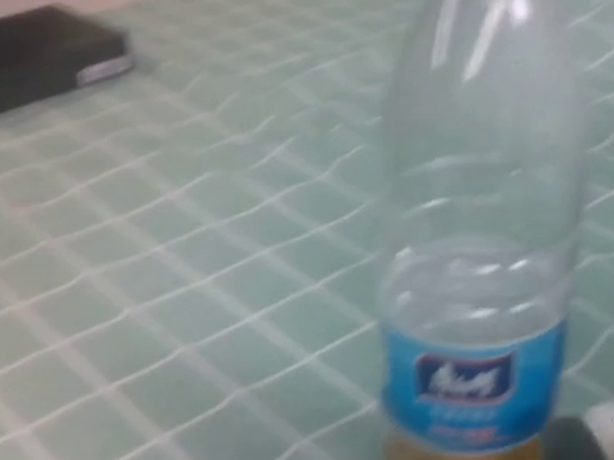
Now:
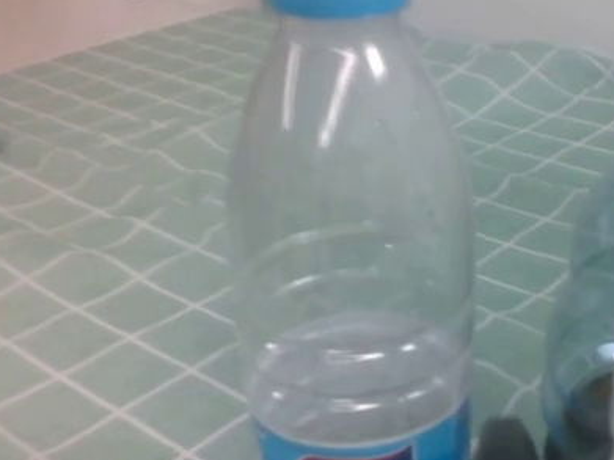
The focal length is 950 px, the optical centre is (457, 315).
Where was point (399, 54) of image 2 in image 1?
[540, 3]
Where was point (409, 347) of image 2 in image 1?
[521, 263]
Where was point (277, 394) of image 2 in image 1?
[405, 298]
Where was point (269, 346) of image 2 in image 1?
[402, 255]
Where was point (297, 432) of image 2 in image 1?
[419, 332]
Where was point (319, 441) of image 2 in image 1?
[437, 341]
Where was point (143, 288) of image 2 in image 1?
[274, 209]
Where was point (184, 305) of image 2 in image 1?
[310, 228]
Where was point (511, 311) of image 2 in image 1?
[609, 255]
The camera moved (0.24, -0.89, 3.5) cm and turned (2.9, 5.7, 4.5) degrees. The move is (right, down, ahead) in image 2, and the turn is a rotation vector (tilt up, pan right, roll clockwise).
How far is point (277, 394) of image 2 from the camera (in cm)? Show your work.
Same point in image 1: (405, 298)
Lens distortion: small
Without the rotation = (405, 298) rotated by (-2.9, -5.7, -4.5) degrees = (310, 354)
Disparity in y = 354 - 394 = -40 px
Pixels from centre = 354 - 315 = 39 px
Depth = (focal length * move down - pixels from centre * move ahead) / disparity = (950 * (-0.89) - 39 * 3.5) / (-40) = (-845.5 - 136.5) / (-40) = -982 / (-40) = 24.6 cm
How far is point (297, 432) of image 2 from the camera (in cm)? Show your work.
Same point in image 1: (419, 332)
Lens distortion: small
Without the rotation = (419, 332) rotated by (-2.9, -5.7, -4.5) degrees = (327, 387)
Disparity in y = 387 - 432 = -45 px
Pixels from centre = 387 - 315 = 72 px
Depth = (focal length * move down - pixels from centre * move ahead) / disparity = (950 * (-0.89) - 72 * 3.5) / (-45) = (-845.5 - 252) / (-45) = -1097.5 / (-45) = 24.4 cm
